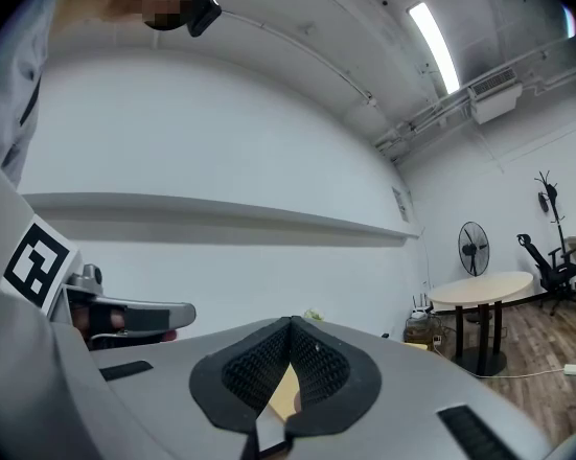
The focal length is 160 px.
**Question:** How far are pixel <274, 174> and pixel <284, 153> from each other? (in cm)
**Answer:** 22.5

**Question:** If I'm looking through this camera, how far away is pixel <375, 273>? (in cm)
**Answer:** 143.8

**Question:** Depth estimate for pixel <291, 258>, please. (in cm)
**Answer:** 93.6

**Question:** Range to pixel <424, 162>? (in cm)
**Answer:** 235.9

